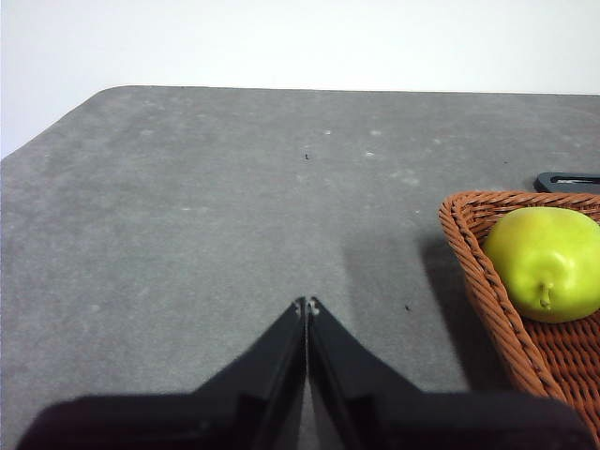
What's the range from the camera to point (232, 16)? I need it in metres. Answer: roughly 0.661 m
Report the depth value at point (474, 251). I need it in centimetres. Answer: roughly 24.8 cm
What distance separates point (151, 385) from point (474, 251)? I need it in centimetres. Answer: roughly 20.0 cm
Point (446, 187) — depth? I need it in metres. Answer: roughly 0.448 m
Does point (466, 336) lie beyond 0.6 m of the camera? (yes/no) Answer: no
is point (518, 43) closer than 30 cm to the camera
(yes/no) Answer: no
